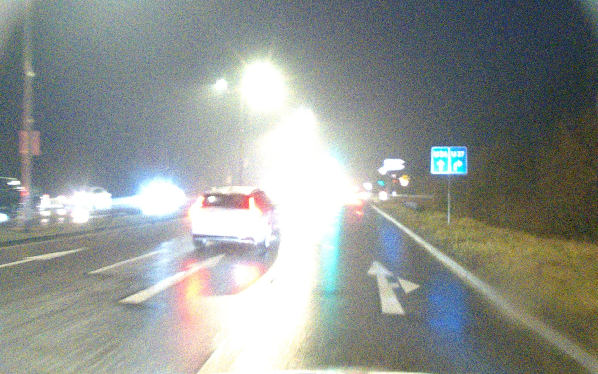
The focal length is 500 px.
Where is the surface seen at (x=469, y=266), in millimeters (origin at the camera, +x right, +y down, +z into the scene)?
(3254, 1537, 9863)

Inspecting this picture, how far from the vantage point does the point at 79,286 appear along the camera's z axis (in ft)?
24.4

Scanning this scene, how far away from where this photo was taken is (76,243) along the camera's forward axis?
41.4ft

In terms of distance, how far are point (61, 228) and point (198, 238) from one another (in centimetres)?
655

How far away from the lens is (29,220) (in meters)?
13.6

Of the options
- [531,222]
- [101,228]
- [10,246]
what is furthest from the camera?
[531,222]

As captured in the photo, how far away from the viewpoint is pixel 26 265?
9210mm

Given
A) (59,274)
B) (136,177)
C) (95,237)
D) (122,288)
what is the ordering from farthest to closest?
(136,177) → (95,237) → (59,274) → (122,288)

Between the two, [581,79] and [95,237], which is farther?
[95,237]

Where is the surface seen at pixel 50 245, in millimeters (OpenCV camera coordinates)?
(-6029, 1393, 11956)

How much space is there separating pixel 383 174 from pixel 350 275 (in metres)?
62.2

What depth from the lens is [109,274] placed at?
28.2ft

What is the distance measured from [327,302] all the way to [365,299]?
2.06 ft

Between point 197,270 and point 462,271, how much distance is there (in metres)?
5.08

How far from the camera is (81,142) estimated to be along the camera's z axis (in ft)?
188

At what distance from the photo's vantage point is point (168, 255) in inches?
422

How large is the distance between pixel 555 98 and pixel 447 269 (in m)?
4.58

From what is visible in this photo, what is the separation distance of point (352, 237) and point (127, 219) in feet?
30.3

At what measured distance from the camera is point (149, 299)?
6784 mm

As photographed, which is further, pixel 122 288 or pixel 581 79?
pixel 122 288

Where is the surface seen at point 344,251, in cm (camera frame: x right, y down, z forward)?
(100, 157, 1234)

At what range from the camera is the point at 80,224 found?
16148 millimetres

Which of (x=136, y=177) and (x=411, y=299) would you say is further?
(x=136, y=177)
